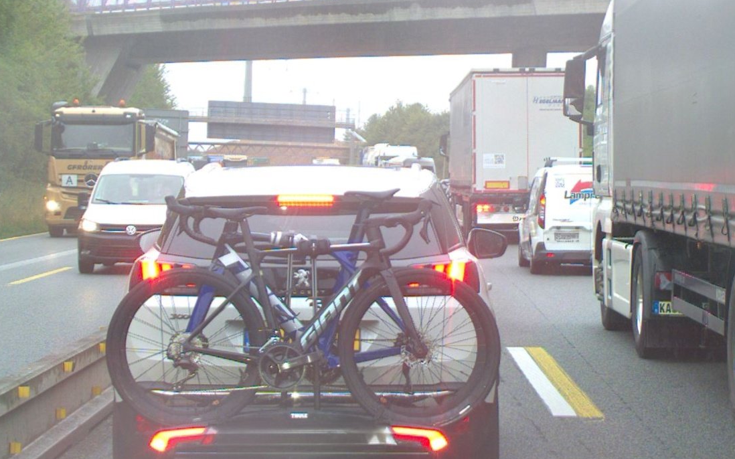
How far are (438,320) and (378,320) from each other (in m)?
0.64

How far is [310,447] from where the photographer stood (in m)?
9.50

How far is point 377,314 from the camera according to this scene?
9528mm

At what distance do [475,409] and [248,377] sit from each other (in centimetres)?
108

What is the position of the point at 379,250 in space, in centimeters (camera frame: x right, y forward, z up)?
(5, 954, -9)

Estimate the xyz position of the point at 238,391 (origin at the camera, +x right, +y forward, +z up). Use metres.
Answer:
(-0.56, 9.91, -0.70)

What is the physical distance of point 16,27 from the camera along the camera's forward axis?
80.1 metres

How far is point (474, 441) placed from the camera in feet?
31.7

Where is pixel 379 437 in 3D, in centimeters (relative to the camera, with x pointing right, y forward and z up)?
(5, 937, -84)

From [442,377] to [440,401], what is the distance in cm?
16

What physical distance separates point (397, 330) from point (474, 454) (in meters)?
0.75

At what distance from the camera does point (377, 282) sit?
944cm

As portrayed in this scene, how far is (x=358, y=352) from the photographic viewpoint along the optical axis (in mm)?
9508

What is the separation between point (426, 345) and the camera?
954cm

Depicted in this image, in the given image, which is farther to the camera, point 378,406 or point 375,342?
point 375,342

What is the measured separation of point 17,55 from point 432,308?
6496 cm

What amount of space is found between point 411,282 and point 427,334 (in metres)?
0.24

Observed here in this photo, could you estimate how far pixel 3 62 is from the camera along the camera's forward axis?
72932mm

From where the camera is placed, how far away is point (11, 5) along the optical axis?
79.3m
